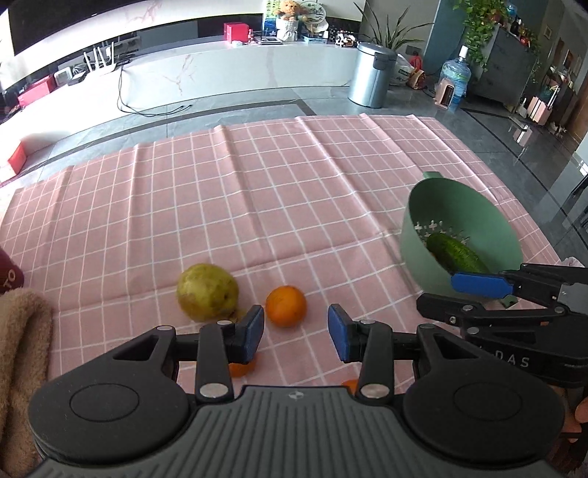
Which is nearest the camera out of point x=195, y=211 and point x=250, y=150?
[A] point x=250, y=150
[B] point x=195, y=211
[B] point x=195, y=211
What is the distance between the camera and point x=165, y=465?
[A] 16mm
[B] 34mm
[C] 4mm
[D] 8mm
[B] 34mm
Camera-to-point x=216, y=148 range?
[A] 1053mm
[B] 463mm
[C] 698mm
[B] 463mm
What's the z-distance of point x=247, y=118 from the camera?
[A] 2120mm
[B] 1284mm
[C] 778mm
[D] 3498mm
[B] 1284mm
Looking at this photo, what's the depth of point x=128, y=321?
[A] 139mm
[B] 1001mm
[C] 268mm
[D] 518mm
[C] 268mm
Can you estimate how far point x=247, y=118 is from point x=195, y=211?
[A] 1980mm
[B] 1092mm
[C] 602mm
[B] 1092mm
Estimate the distance from the camera to point x=514, y=278.
[A] 161mm
[B] 312mm
[C] 83mm
[A] 161mm
Calculate the distance from point x=128, y=321 to point x=165, y=465.
[A] 616mm
[B] 892mm
[C] 425mm
[D] 294mm
[D] 294mm
